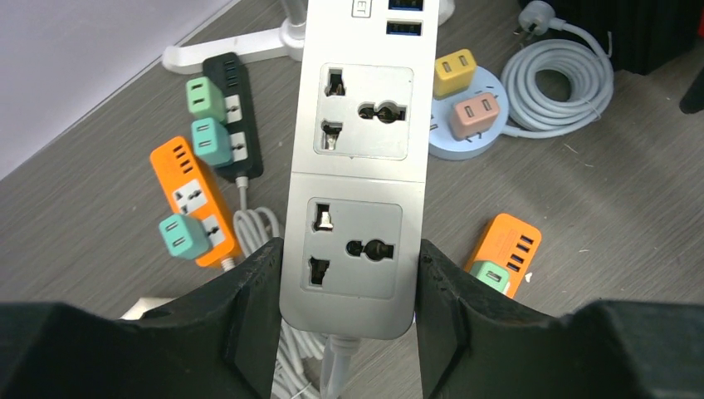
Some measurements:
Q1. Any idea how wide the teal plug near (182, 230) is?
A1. 0.040 m

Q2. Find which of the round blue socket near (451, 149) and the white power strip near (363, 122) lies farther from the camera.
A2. the round blue socket

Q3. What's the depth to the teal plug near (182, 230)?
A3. 0.355 m

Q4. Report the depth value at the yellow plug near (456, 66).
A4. 0.358 m

